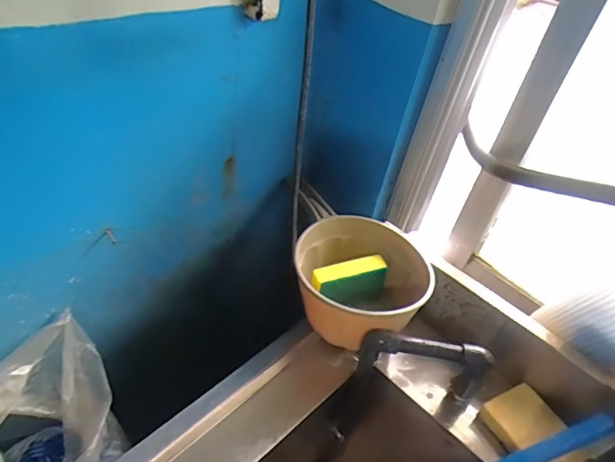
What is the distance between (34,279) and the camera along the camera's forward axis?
508 millimetres

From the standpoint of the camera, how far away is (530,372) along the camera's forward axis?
61.4 cm

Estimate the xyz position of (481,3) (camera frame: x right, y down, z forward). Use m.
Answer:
(0.193, -0.253, 0.508)

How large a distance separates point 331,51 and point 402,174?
0.200 meters

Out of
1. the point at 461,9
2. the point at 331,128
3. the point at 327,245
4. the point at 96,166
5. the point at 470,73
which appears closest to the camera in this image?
the point at 96,166

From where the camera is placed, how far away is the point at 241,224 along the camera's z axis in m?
0.702

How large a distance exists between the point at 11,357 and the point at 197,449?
0.234 m

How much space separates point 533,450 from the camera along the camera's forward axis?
498mm

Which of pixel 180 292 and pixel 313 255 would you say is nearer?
pixel 313 255

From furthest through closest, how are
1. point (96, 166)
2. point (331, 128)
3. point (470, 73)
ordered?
point (331, 128) → point (470, 73) → point (96, 166)

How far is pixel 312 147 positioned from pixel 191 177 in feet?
0.763

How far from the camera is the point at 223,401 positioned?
1.758 ft

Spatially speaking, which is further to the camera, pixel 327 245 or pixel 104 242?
pixel 327 245

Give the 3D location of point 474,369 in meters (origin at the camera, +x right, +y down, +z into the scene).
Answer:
(0.196, 0.162, 0.537)

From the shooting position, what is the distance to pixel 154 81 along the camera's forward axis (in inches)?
17.23

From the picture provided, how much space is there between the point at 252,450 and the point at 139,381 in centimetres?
34.2

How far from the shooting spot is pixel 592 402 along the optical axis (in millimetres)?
568

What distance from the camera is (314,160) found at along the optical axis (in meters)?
0.744

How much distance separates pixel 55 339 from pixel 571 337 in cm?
61.3

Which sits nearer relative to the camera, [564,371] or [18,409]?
[18,409]

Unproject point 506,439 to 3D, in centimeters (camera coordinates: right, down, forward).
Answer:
(23.3, 24.5, 53.6)

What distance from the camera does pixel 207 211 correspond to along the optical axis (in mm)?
627

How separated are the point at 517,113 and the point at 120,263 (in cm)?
54.2
